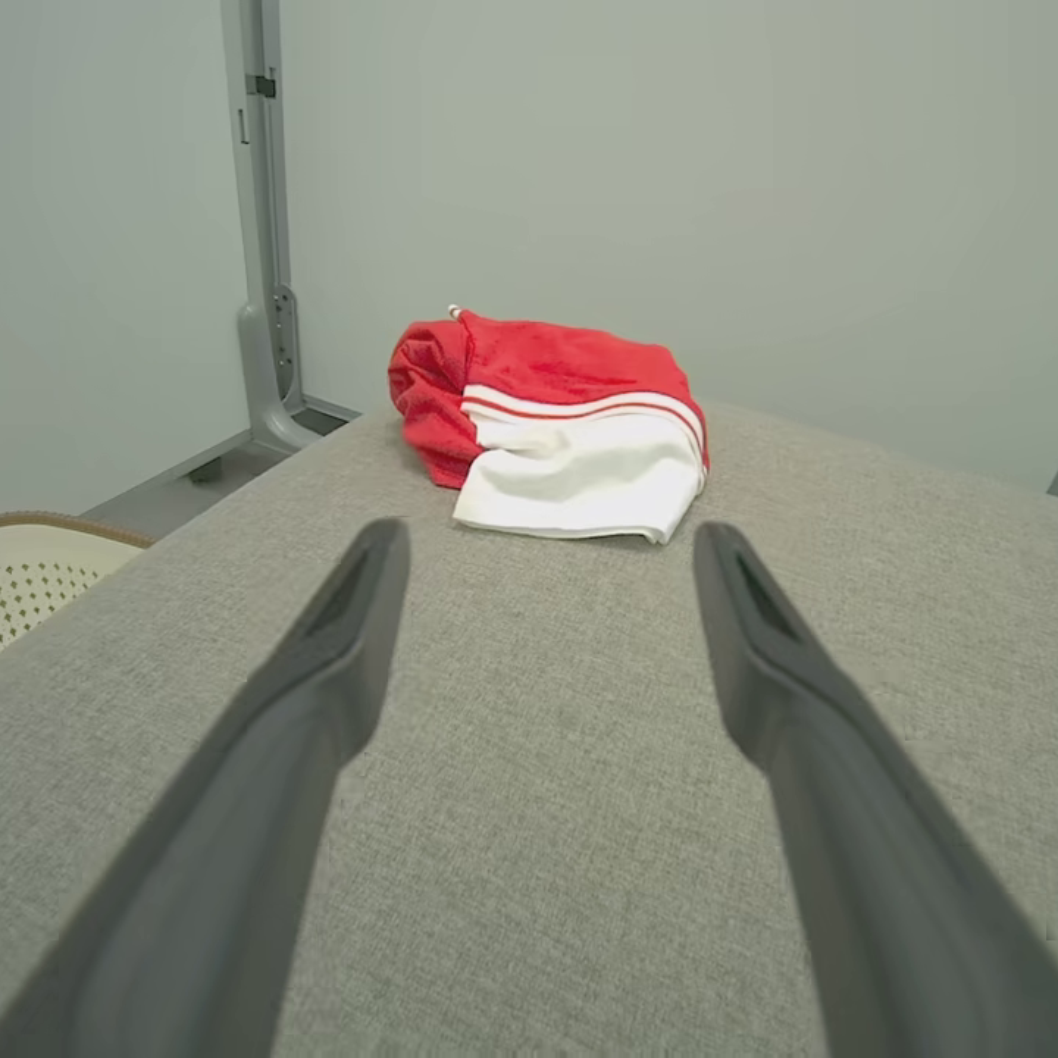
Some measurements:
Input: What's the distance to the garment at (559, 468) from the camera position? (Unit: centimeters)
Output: ~33.8 cm.
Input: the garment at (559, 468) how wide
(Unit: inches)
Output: ~6.6 in.
